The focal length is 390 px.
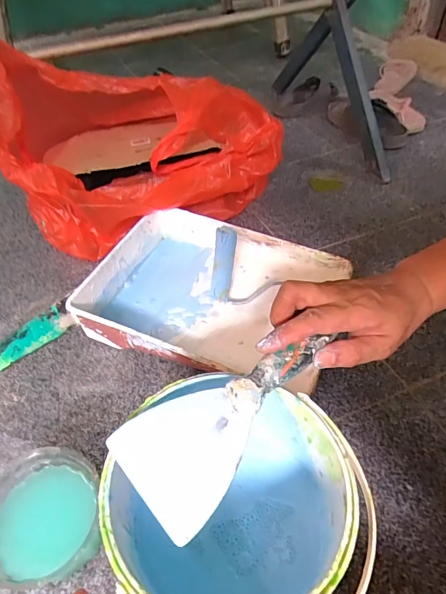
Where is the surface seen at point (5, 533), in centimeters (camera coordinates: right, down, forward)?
(-21.9, 23.8, 36.4)

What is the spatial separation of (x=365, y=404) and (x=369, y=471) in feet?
0.305

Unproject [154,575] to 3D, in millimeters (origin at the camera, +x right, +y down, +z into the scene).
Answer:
(-57, 233, 306)

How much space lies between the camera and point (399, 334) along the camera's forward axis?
321mm

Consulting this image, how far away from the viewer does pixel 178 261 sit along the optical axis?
2.349 feet

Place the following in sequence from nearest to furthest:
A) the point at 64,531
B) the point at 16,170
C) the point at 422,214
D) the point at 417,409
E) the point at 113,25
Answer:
the point at 64,531, the point at 417,409, the point at 16,170, the point at 422,214, the point at 113,25

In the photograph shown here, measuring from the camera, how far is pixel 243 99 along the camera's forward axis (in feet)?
2.568

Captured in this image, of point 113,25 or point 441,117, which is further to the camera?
point 113,25

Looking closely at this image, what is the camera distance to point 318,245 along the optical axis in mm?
759

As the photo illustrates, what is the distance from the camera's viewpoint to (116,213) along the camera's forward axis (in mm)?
655

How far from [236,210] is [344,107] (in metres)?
0.487

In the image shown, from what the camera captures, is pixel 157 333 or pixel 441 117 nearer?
pixel 157 333

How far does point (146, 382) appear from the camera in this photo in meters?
0.543

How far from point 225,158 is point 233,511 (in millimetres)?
577

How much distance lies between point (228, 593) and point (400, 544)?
0.212m

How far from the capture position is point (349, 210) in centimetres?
82.4

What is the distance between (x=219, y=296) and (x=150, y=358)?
13.9 centimetres

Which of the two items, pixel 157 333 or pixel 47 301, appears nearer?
pixel 157 333

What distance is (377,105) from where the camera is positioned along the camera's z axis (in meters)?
1.023

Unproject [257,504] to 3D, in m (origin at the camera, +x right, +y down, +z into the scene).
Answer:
(0.032, 0.197, 0.356)

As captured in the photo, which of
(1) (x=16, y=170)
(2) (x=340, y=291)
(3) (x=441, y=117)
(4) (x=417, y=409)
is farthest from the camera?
(3) (x=441, y=117)

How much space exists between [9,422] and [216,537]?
1.100 feet

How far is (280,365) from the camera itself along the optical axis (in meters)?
0.302
